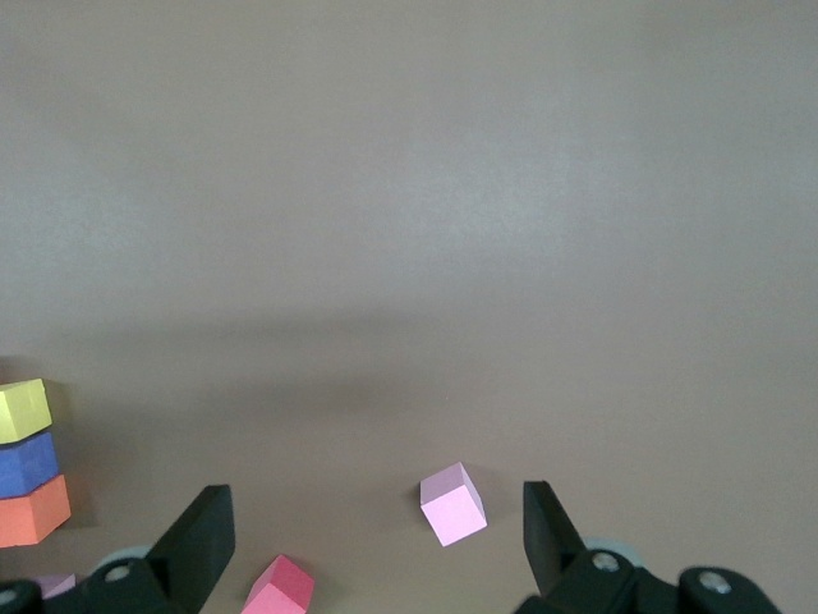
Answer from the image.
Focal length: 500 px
Input: check: width of the pink block at [450, 499] < 9 cm?
Output: yes
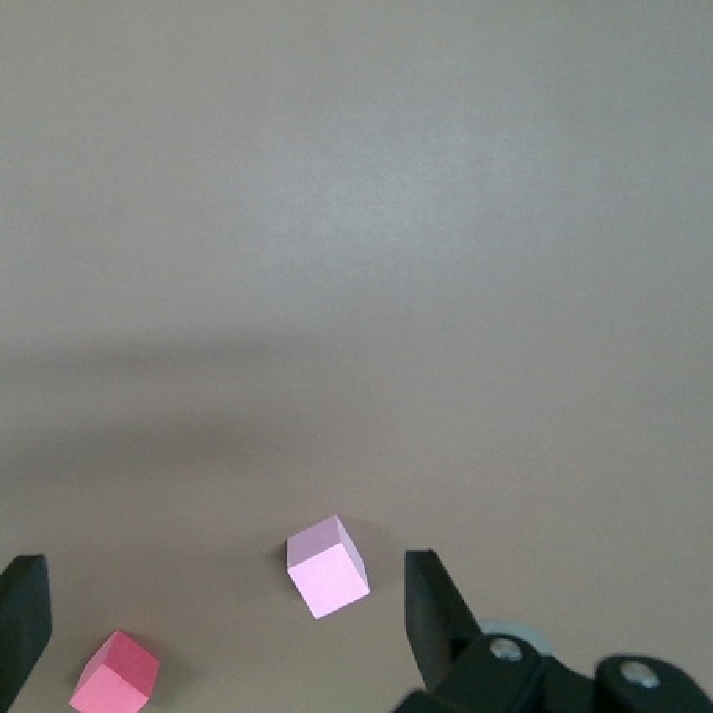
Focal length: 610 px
Input: check: width of the pink cube at [325, 568] < 4 cm?
Output: no
